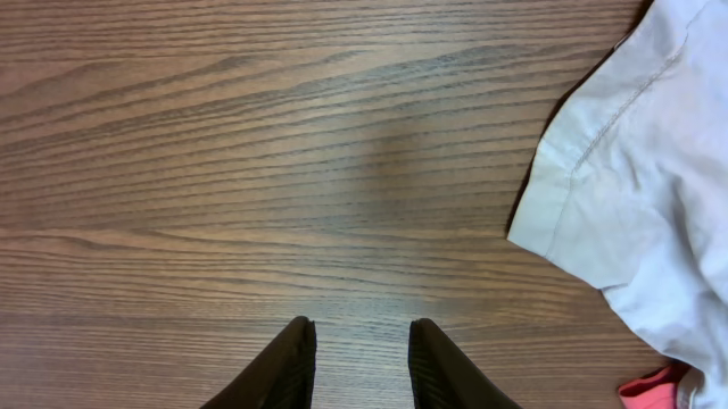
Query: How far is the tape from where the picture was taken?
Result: No tape in view.
